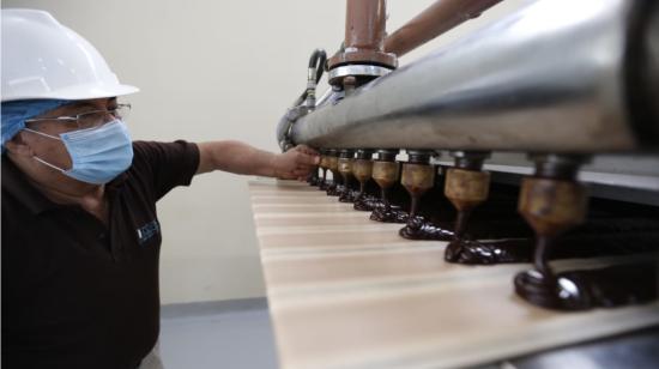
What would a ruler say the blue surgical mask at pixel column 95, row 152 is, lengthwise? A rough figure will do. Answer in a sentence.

Based on the photo, the length of the blue surgical mask at pixel column 95, row 152 is estimated at 160 millimetres.

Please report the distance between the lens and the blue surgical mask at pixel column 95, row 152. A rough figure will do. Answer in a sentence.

As far as I can tell, the blue surgical mask at pixel column 95, row 152 is 673 millimetres from the camera.

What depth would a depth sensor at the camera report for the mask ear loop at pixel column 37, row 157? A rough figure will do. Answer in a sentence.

Along the camera's viewing axis, the mask ear loop at pixel column 37, row 157 is 655 millimetres out.

